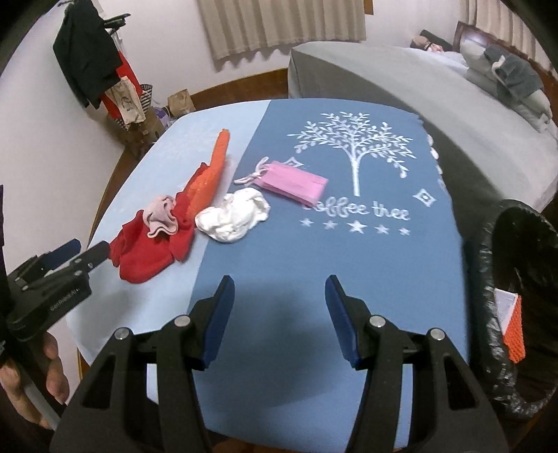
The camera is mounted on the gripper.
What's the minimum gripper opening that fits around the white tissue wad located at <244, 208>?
43 millimetres.
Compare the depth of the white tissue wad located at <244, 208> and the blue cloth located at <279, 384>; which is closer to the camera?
The blue cloth.
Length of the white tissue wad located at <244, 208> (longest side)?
74 millimetres.
